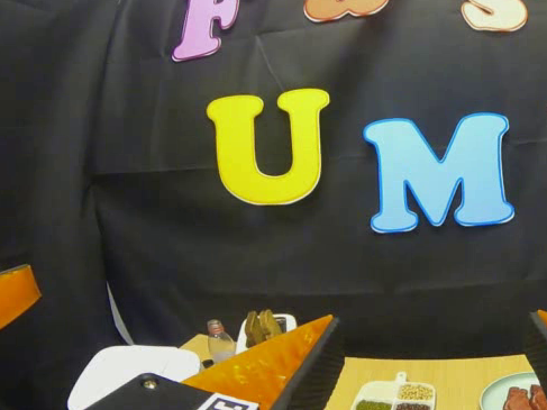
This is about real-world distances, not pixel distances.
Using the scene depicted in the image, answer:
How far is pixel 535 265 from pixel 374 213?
42.6 centimetres

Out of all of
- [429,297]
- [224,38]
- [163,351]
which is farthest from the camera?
[224,38]

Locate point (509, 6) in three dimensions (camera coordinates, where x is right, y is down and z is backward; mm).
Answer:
(588, -630, -698)

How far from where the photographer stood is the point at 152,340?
1073 mm

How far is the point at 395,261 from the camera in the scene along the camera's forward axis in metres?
0.841

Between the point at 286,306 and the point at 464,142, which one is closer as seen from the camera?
the point at 464,142

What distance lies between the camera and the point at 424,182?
2.628 feet

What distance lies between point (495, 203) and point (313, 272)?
1.626ft

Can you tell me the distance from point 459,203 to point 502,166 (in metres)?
0.148

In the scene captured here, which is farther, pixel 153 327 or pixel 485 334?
pixel 153 327

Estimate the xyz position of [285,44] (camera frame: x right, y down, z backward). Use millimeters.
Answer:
(1, -489, -924)

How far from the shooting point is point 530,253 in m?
0.700

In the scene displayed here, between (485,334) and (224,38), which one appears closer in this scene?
(485,334)

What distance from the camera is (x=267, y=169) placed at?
0.948m

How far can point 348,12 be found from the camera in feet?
2.808

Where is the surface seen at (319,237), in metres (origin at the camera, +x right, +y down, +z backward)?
(0.114, 0.092, -0.912)

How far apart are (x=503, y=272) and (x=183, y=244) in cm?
87.1

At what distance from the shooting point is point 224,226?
3.317ft

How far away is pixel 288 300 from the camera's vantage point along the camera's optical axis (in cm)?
95.8

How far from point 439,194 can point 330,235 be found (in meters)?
0.292

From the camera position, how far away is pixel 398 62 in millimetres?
811

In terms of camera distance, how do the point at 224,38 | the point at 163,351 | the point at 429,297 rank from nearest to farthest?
1. the point at 163,351
2. the point at 429,297
3. the point at 224,38

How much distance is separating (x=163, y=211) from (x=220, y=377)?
1002 millimetres
